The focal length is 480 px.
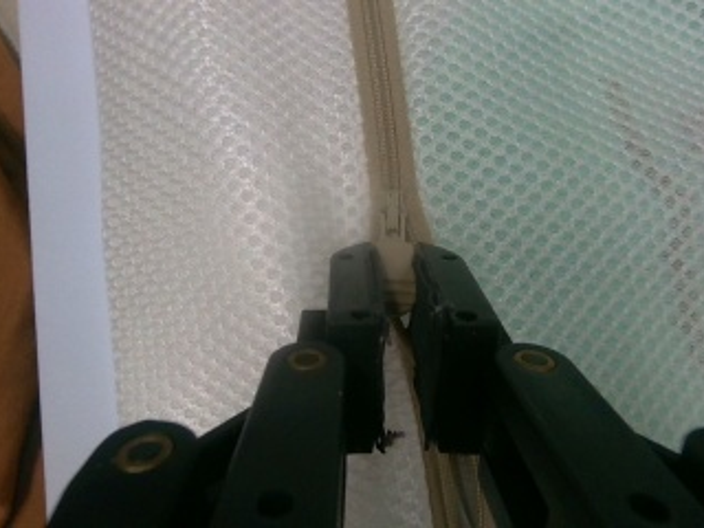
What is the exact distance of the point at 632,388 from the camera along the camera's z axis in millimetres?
121

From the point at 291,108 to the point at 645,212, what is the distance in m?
0.101

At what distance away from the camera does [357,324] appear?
0.246 feet

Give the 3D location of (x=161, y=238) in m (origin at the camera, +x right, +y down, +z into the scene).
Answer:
(-0.052, -0.007, 0.130)

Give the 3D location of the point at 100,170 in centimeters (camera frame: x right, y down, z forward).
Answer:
(-7.1, -2.6, 13.3)

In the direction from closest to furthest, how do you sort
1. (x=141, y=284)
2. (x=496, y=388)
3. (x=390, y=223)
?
(x=496, y=388)
(x=390, y=223)
(x=141, y=284)

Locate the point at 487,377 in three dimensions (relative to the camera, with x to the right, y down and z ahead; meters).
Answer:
(0.021, 0.018, 0.074)

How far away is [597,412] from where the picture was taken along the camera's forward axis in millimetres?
60

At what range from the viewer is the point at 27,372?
18.5 centimetres

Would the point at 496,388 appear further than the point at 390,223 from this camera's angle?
No

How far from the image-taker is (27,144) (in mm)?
133

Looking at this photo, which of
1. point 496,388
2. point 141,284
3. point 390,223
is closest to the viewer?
point 496,388

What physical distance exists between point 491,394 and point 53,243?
0.121 meters

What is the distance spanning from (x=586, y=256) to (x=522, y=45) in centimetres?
6.2

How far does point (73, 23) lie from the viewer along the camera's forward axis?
0.138 metres

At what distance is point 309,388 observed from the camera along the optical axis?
6.5cm

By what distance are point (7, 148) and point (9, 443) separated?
12.1 cm

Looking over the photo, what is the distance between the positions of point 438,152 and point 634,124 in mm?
58

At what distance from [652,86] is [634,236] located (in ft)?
0.143

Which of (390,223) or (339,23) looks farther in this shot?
(339,23)

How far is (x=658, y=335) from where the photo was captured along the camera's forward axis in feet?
0.417

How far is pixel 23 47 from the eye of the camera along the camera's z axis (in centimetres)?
13.7

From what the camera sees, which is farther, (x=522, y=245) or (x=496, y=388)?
(x=522, y=245)
